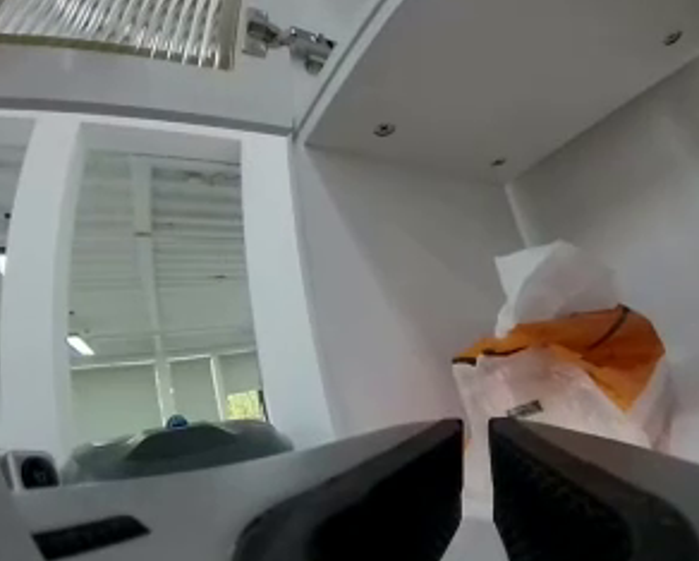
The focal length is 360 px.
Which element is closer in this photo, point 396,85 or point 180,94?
point 396,85

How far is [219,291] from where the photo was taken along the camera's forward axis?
3833 mm

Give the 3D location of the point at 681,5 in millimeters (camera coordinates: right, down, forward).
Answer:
(195, -178, 124)

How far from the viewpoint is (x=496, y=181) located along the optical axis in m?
0.35

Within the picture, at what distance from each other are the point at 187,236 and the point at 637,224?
3034 millimetres

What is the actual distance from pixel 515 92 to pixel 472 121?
41 mm

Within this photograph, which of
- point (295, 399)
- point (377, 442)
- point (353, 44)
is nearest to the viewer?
point (377, 442)

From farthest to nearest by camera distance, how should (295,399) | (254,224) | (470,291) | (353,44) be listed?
1. (254,224)
2. (295,399)
3. (470,291)
4. (353,44)

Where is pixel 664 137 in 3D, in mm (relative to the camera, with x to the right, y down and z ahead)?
(256, -121, 210)

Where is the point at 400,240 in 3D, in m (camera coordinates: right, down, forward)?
(0.038, -0.029, 0.271)

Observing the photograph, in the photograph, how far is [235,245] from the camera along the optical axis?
313.5 centimetres

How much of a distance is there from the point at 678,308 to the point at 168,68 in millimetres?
443

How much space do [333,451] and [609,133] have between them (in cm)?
34.0

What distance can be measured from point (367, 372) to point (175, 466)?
622 mm

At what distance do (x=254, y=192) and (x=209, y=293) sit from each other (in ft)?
8.53

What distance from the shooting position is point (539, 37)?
0.17m

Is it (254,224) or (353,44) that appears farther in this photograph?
(254,224)

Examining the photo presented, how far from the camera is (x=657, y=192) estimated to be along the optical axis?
22.4 centimetres

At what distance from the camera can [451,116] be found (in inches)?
9.57

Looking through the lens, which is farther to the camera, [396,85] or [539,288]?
[396,85]

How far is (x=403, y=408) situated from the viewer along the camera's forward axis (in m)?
0.23

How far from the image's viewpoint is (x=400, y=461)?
87 mm

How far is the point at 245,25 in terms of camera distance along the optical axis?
28.1 cm
